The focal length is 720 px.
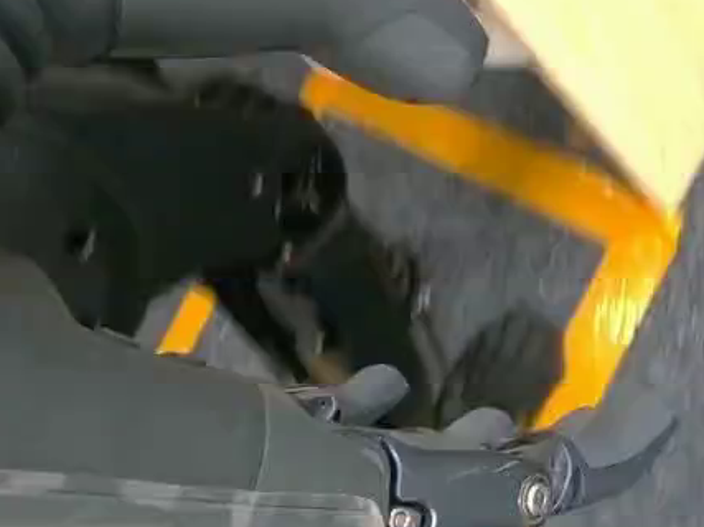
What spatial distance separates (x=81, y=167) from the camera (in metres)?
0.286

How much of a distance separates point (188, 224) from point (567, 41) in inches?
10.24

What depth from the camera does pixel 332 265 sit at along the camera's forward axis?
418 millimetres

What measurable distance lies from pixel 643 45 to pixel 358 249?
0.852 ft

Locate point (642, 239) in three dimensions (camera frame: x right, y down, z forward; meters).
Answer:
(0.272, -0.022, 0.637)

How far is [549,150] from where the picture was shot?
0.735 meters

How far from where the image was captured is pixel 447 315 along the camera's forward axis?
751 millimetres

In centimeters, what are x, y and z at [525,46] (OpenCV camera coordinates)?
(10.4, -13.1, 41.5)

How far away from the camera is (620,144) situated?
0.519 m

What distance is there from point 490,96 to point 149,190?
1.902 ft

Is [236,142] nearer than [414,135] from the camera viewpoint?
Yes

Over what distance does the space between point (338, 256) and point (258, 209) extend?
0.071 m

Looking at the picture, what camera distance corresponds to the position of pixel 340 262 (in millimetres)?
423

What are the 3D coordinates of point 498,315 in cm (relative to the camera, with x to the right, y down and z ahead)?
(14.9, 5.3, 71.0)

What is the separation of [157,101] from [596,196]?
1.611ft

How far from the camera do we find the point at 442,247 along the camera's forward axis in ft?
2.569

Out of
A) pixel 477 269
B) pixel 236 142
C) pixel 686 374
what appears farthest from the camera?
pixel 477 269

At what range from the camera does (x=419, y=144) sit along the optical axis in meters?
0.852

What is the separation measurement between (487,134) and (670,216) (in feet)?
0.809

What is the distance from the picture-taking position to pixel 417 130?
86.1 centimetres

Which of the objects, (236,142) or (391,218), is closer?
(236,142)

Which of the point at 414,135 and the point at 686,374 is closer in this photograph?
the point at 686,374

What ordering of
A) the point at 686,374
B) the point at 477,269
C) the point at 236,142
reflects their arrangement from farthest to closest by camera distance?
1. the point at 477,269
2. the point at 686,374
3. the point at 236,142
